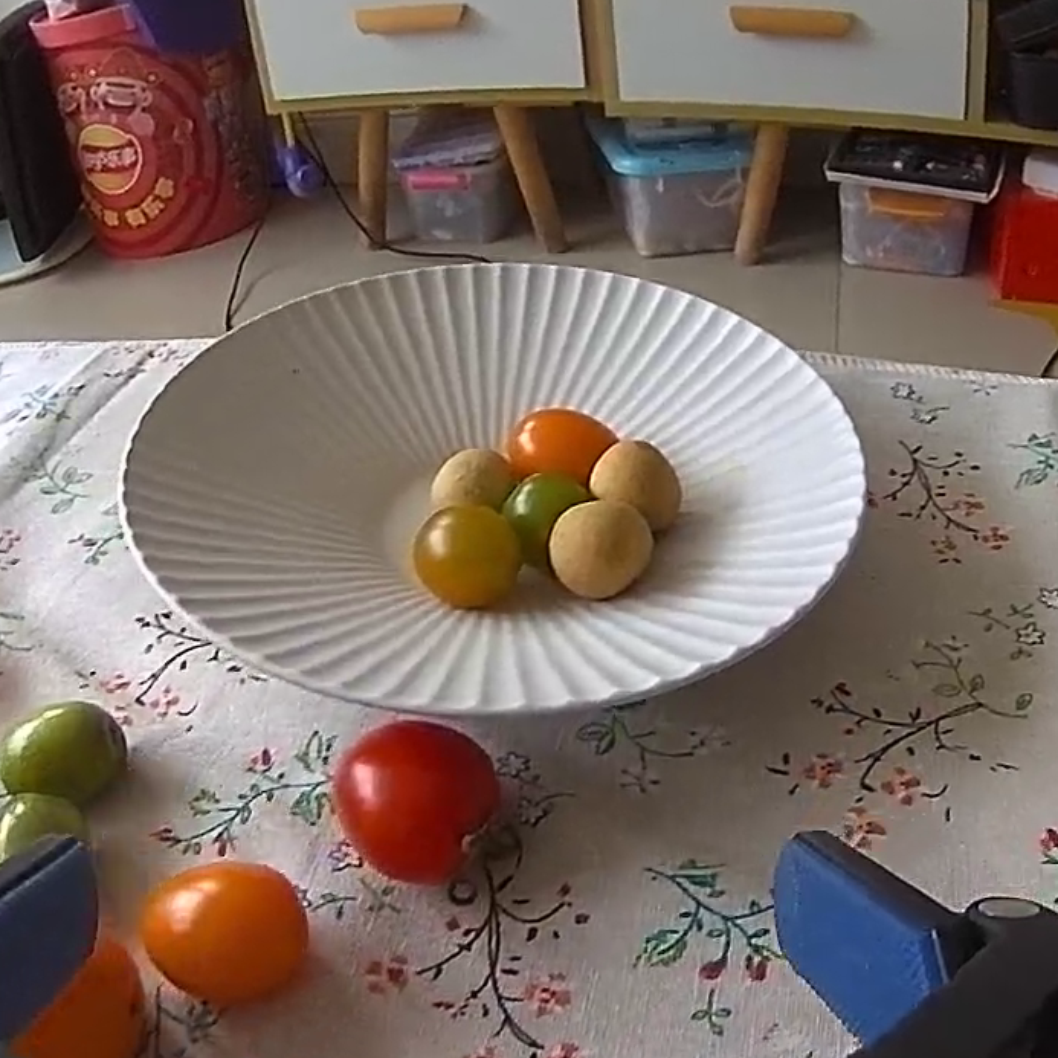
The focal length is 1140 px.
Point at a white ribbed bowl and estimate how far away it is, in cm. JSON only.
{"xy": [278, 464], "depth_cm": 34.1}
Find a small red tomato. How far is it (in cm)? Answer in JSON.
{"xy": [414, 788], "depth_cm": 24.2}
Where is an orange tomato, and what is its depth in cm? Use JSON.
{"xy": [228, 933], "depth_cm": 22.2}
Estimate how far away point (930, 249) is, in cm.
109.3
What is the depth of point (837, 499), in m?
0.287
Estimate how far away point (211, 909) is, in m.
0.224
